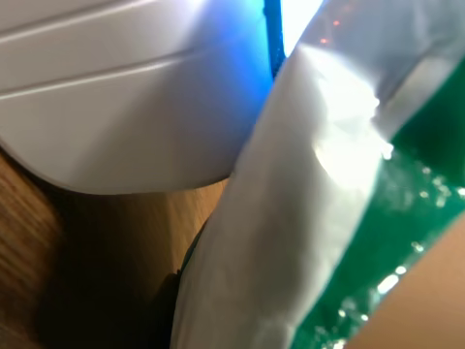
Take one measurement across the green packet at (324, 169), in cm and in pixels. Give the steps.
True size ≈ 3.9 cm
Opposite edges: (253, 134), (445, 229)
Size in the image = √((445 − 253)² + (229 − 134)²) = 214 px
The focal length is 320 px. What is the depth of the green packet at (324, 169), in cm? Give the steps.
Depth = focal length × true size ÷ size in the image = 320 × 3.9 ÷ 214 = 5.8 cm
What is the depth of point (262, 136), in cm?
6.2
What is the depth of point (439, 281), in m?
0.311
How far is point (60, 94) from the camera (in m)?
0.063
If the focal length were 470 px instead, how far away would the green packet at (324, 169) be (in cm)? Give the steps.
Depth = focal length × true size ÷ size in the image = 470 × 3.9 ÷ 214 = 8.6 cm
